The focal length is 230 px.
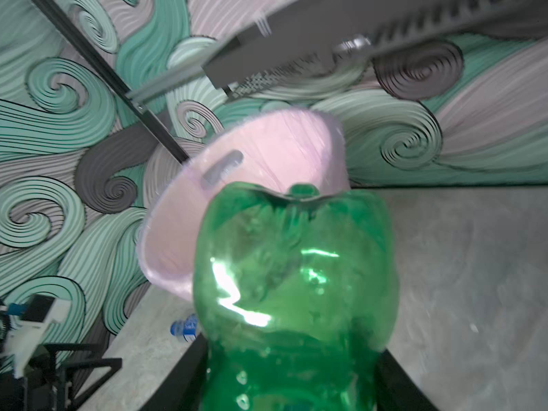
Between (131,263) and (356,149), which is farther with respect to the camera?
(131,263)

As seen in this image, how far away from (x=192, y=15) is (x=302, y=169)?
0.37 metres

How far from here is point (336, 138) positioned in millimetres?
231

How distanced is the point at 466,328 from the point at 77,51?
102.2 cm

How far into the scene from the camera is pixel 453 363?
0.31 meters

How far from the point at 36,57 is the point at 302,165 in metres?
0.70

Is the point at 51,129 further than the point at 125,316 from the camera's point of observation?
No

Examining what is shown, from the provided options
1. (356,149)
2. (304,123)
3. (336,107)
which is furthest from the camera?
(356,149)

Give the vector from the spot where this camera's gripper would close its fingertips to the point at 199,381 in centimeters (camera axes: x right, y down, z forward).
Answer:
(-2.6, 0.2, -2.2)

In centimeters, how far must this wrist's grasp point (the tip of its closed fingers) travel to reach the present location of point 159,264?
21.9

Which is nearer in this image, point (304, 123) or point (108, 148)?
point (304, 123)

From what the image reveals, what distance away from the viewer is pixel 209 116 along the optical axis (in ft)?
2.19

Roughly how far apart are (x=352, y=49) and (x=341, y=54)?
1.1cm

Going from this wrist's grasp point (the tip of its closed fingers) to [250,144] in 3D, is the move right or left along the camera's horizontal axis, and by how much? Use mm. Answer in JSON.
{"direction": "left", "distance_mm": 43}

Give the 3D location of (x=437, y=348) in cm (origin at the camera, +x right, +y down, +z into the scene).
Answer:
(23.6, 19.3, 32.6)

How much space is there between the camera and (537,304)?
0.30m

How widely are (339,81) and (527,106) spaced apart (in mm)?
295

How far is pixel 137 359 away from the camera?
59.5 cm

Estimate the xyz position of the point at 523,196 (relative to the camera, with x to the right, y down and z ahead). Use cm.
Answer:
(43.9, -1.6, 38.5)

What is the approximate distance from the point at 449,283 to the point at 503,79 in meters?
0.30

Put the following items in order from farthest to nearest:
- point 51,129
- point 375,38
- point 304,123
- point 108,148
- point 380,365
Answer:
1. point 108,148
2. point 51,129
3. point 304,123
4. point 375,38
5. point 380,365

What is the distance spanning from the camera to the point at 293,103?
518 millimetres

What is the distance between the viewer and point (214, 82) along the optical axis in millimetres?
353

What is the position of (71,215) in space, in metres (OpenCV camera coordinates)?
(-0.539, 0.024, 0.646)

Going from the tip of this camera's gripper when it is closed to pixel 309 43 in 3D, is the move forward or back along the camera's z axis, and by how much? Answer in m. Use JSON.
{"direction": "forward", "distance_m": 0.158}

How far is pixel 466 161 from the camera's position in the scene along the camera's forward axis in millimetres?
439

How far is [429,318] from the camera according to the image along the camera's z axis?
1.150 feet
